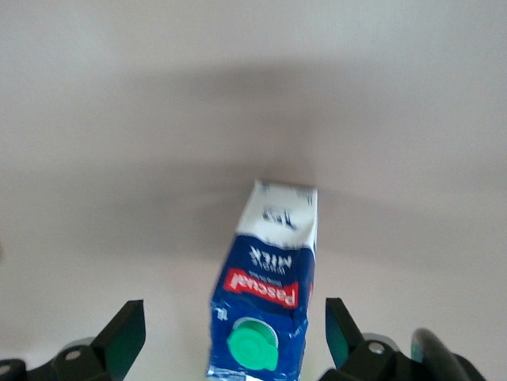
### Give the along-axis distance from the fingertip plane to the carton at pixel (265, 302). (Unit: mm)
Along where the gripper points, the separation between its tips and the carton at pixel (265, 302) is 59 mm.

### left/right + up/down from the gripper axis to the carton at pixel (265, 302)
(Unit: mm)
Aligning the claw with the carton at pixel (265, 302) in gripper coordinates takes 19 mm to the right and 29 mm down.

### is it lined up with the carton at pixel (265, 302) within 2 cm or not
No.

